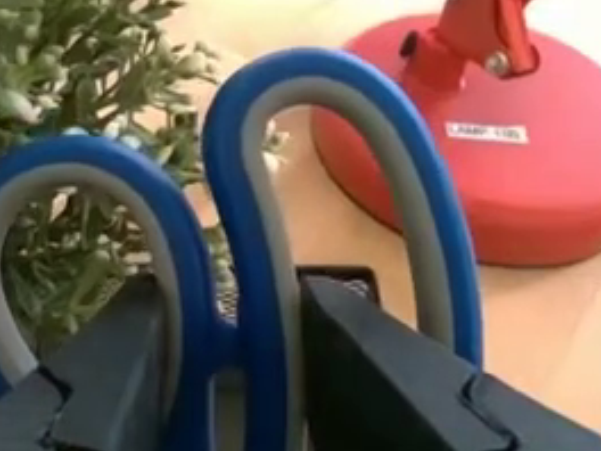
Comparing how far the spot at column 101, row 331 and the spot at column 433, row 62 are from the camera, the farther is the spot at column 433, row 62.
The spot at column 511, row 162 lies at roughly 0.324 metres from the camera.
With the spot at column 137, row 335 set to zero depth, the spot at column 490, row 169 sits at 0.235 metres.
